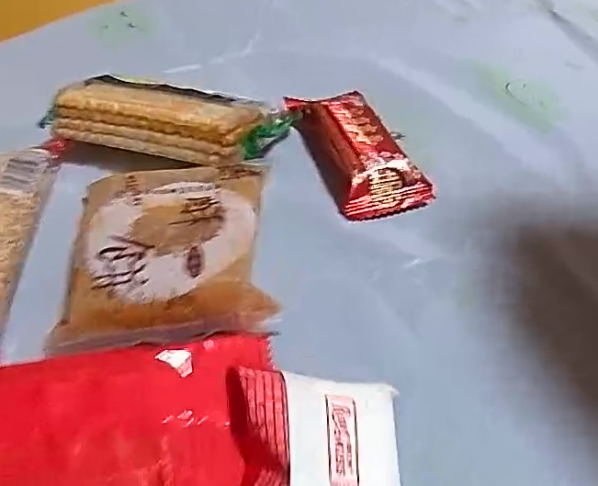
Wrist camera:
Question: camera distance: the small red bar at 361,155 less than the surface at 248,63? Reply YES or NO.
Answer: YES

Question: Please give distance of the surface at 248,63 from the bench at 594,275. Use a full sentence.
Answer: Going straight from the surface at 248,63 to the bench at 594,275 covers 7.8 in.

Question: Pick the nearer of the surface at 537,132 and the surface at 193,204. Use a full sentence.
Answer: Between the surface at 193,204 and the surface at 537,132, the nearer to the camera turns out to be the surface at 193,204.

